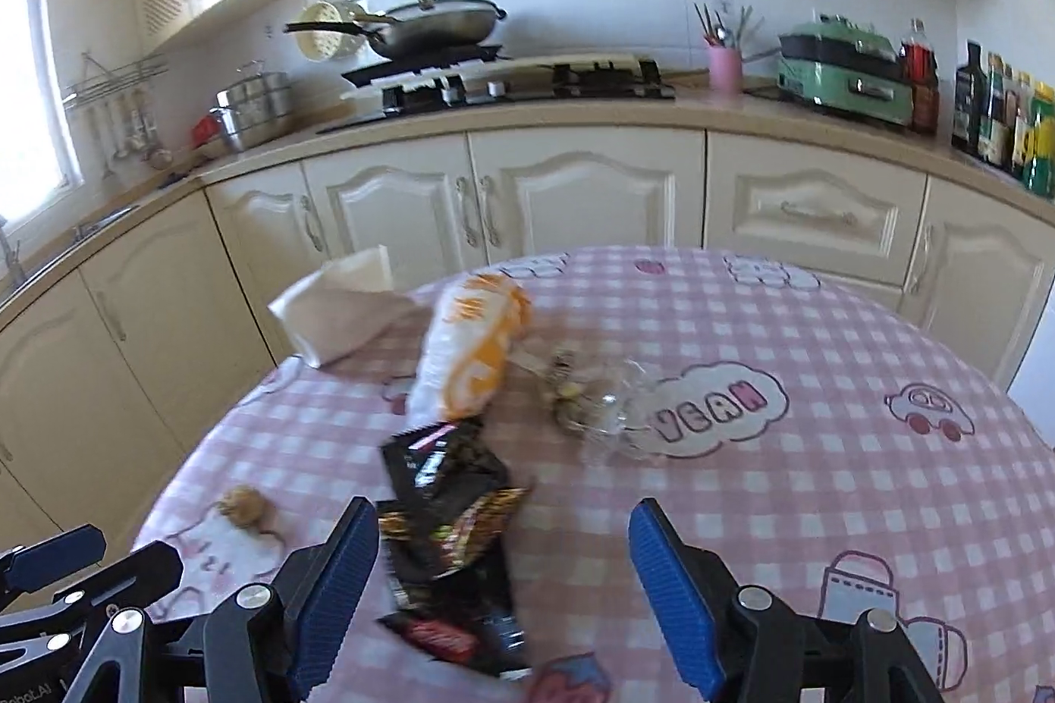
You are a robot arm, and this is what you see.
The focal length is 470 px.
Before I pick it up, is the snack wrapper @ column 484, row 309 wider than 20 mm?
=> yes
I want to know how far the snack wrapper @ column 484, row 309 is from the camera.
=> 229 mm
